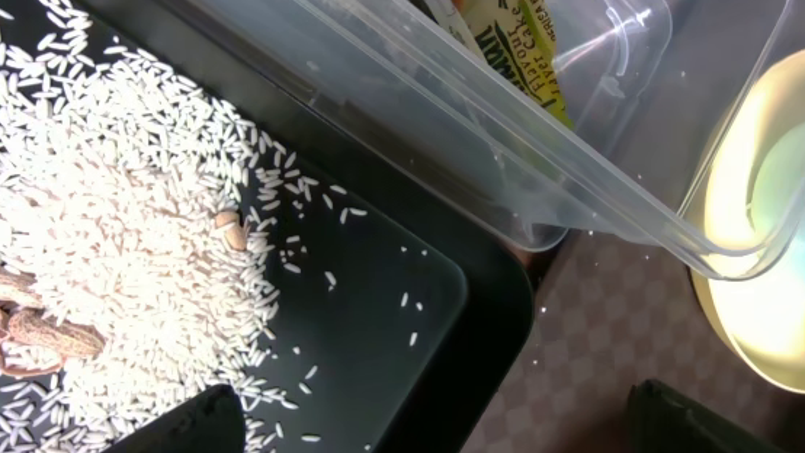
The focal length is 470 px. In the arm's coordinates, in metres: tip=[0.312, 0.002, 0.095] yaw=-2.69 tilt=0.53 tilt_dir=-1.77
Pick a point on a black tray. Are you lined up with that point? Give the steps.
Black tray: at (401, 395)
Where the gripper would land: (344, 312)
Offset right in the picture ≈ 0.024 m
Offset up in the picture ≈ -0.037 m
Picture right, in the arm's axes = (cos(yaw), sin(yaw)) = (cos(-2.69), sin(-2.69)) = (-0.900, -0.436)
Picture up, in the arm's axes = (-sin(yaw), cos(yaw)) = (0.436, -0.900)
Move = offset right * picture right + offset up * picture up = 0.024 * (-0.900, -0.436) + (-0.037) * (0.436, -0.900) = (-0.038, 0.023) m
Goal = tip + move = (0.312, 0.002) + (-0.038, 0.023) = (0.274, 0.025) m
Distance to move = sqrt((-0.038)^2 + 0.023^2) = 0.044 m
Lined up (within 0.02 m)? 0.044 >= 0.02, so no
